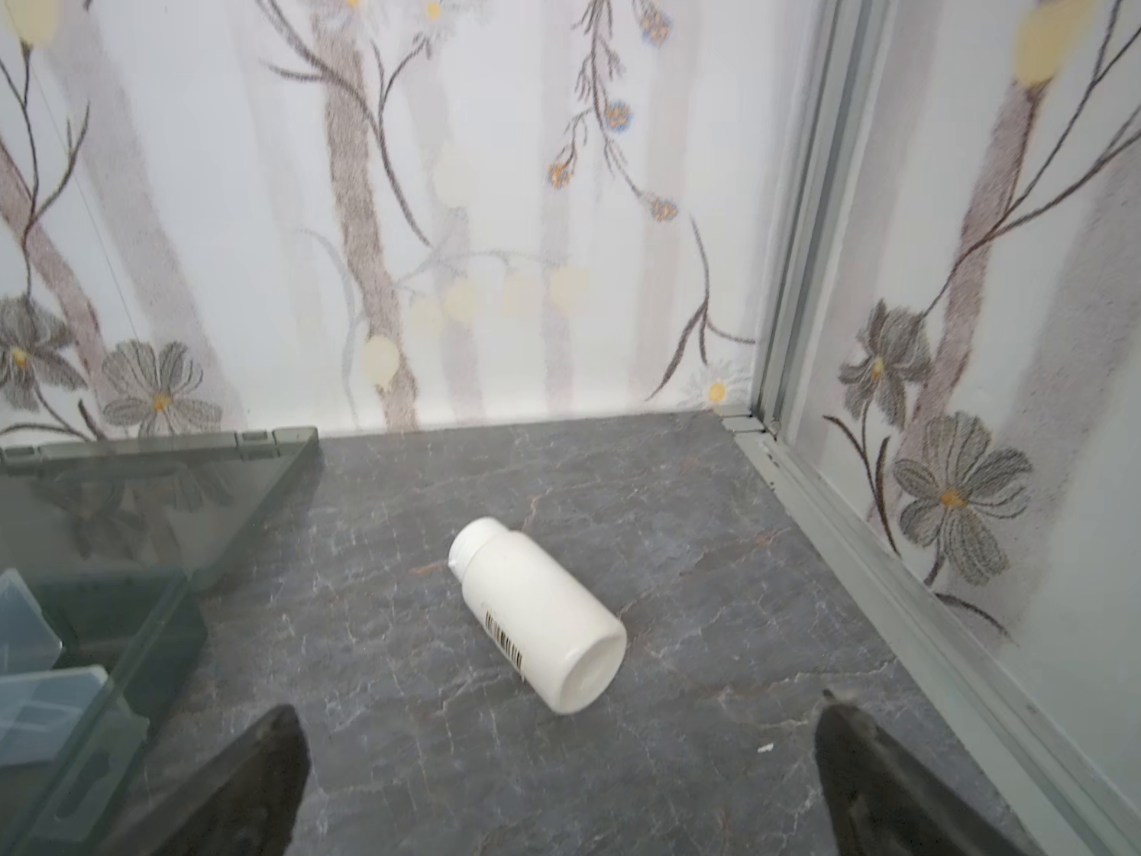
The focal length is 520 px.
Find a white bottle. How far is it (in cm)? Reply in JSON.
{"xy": [564, 641], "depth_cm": 23.4}
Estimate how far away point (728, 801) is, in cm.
21.9
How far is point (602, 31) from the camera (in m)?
0.408
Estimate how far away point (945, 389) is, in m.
0.348
